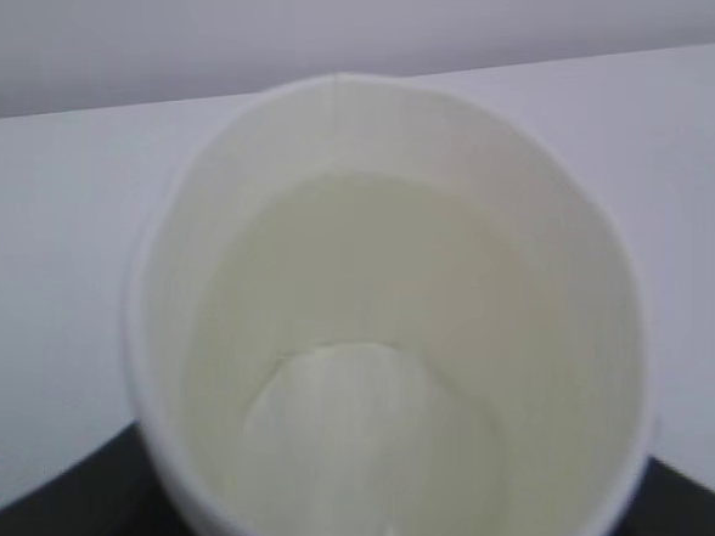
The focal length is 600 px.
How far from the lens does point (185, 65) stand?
32.0cm

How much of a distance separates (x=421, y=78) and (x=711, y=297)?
0.198 metres

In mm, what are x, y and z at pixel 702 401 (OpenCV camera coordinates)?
(107, 42, 191)

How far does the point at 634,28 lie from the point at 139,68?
301 millimetres

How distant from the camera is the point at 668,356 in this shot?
0.667 feet

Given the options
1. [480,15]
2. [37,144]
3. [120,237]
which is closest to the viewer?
[120,237]

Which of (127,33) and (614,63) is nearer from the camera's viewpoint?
(127,33)

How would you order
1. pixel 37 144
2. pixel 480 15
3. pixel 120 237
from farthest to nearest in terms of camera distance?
pixel 480 15 > pixel 37 144 > pixel 120 237

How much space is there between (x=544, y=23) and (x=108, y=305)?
29.3 centimetres

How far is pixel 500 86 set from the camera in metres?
0.341

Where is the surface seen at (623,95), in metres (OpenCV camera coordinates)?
(0.150, -0.098, 0.337)

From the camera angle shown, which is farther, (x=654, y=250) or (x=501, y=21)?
(x=501, y=21)

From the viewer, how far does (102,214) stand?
0.246m

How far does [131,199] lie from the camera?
253mm

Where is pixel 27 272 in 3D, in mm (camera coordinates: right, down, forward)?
(-121, 2, 220)

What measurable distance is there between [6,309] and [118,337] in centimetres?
4.3

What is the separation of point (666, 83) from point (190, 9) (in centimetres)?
27.1

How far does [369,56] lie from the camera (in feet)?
1.133

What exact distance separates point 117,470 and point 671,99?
35.3 cm

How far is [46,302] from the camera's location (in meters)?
0.211

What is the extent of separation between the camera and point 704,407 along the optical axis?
0.190 metres

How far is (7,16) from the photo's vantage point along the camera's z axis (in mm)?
277

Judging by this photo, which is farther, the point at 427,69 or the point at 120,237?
the point at 427,69
